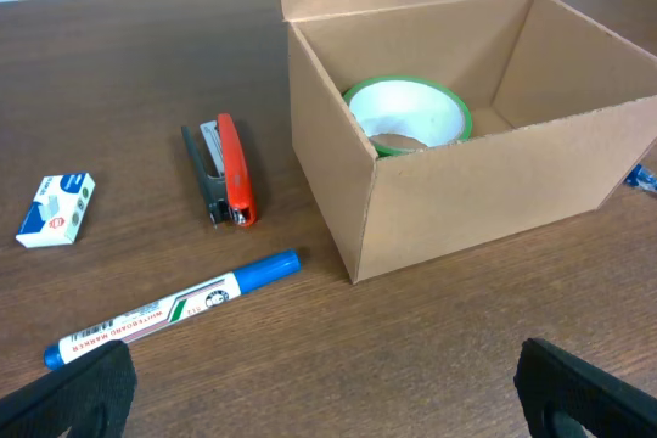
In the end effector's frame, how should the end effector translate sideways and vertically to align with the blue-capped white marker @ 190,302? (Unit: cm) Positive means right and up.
-8, -6

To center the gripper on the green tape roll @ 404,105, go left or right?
right

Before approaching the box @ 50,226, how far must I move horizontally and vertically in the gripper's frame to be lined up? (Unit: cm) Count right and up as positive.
-17, -4

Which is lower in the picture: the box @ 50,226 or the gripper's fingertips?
The gripper's fingertips.

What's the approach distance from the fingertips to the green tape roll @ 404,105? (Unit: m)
0.22

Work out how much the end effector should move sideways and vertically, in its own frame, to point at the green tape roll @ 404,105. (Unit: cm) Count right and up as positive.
5, 2

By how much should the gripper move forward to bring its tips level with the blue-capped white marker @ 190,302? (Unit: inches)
4

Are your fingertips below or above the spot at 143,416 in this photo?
Above.

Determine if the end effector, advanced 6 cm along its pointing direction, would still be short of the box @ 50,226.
Yes.

